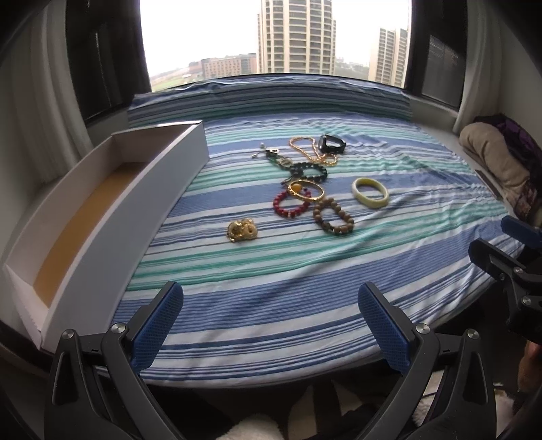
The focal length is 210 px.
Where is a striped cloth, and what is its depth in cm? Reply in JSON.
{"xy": [271, 288], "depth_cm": 25.2}
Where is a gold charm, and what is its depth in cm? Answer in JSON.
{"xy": [241, 231], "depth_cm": 30.9}
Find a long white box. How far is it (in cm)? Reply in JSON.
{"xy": [112, 217], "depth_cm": 21.3}
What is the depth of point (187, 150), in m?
0.369
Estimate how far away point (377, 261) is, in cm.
27.3
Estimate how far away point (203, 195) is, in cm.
38.0
